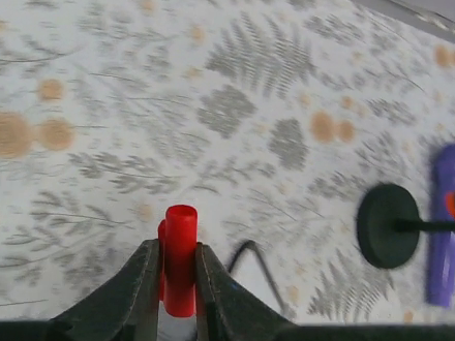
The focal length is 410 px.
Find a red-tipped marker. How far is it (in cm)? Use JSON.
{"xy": [181, 216], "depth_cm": 13.6}
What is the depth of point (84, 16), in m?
0.37
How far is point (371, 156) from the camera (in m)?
0.53
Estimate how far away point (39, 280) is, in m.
0.34
